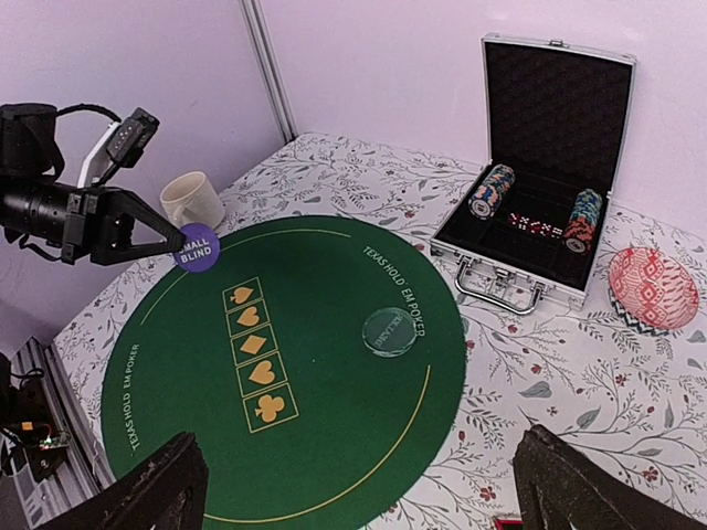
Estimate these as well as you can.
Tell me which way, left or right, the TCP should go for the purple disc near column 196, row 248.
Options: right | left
left
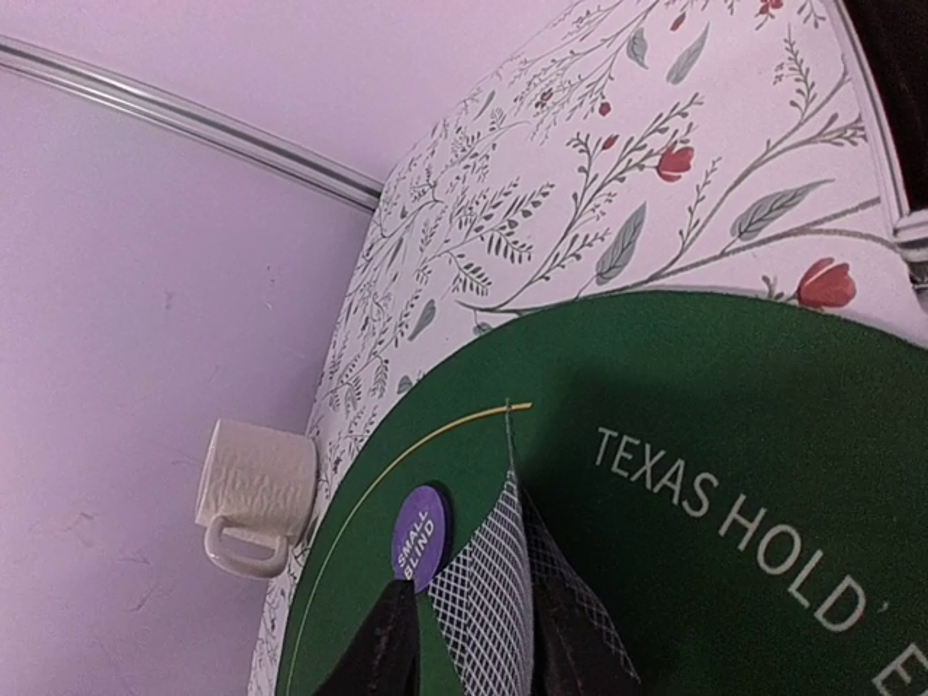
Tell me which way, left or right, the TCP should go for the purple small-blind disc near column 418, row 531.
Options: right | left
left
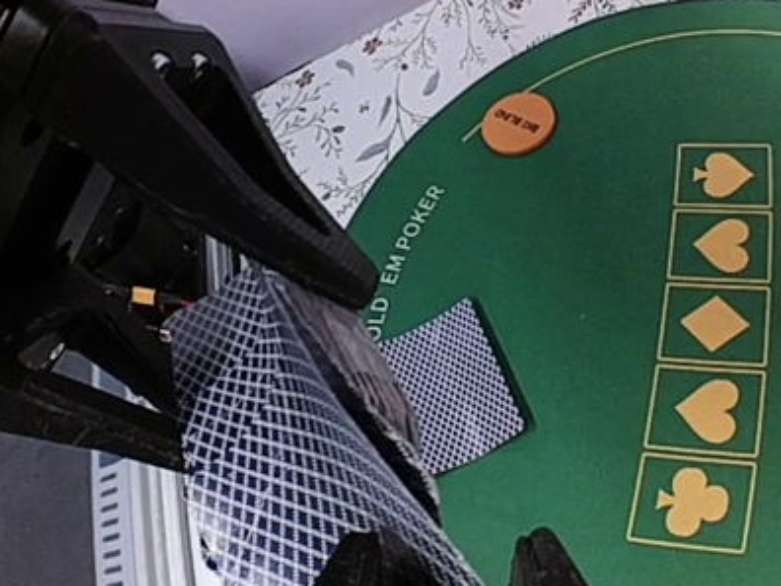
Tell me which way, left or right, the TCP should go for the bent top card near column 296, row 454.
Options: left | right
left
